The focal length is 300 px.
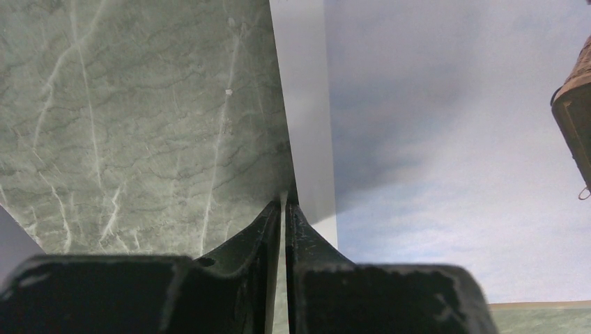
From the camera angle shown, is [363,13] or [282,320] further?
[282,320]

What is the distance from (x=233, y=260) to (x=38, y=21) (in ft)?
0.34

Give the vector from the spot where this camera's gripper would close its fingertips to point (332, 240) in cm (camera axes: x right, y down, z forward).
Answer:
(2.7, 2.1, 1.3)

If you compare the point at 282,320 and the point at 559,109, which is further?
the point at 282,320

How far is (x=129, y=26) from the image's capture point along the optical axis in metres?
0.10

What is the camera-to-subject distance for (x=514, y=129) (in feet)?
0.41

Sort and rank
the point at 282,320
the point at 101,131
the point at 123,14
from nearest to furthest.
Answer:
the point at 123,14
the point at 101,131
the point at 282,320

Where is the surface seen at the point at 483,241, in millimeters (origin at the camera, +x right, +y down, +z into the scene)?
(104, 40, 164)

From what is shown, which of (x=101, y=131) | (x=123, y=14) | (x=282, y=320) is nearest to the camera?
(x=123, y=14)

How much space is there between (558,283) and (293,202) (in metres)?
0.19

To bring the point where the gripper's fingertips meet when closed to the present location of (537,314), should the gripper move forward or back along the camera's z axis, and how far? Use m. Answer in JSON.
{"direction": "forward", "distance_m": 0.072}

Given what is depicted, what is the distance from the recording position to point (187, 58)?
0.356 ft

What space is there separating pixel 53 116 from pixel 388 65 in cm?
13.3

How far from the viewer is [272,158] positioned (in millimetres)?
135

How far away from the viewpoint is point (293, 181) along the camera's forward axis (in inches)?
5.60

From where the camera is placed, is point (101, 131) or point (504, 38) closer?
point (504, 38)

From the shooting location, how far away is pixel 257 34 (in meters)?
0.10

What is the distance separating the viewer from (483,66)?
10.9 cm

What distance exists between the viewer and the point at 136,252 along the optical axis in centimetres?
16.9

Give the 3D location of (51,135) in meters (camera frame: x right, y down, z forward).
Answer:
(-0.102, -0.014, 0.125)

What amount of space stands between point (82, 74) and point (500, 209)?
19.5 centimetres

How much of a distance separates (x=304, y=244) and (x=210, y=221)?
0.273 ft

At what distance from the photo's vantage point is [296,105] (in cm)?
12.0

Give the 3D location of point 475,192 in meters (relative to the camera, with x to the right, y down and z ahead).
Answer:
(0.087, 0.011, 0.144)

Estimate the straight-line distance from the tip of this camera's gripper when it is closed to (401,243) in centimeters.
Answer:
7.0

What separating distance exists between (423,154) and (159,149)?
116 millimetres

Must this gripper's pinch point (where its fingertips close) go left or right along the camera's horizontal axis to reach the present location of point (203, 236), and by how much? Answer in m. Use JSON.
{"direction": "left", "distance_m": 0.044}
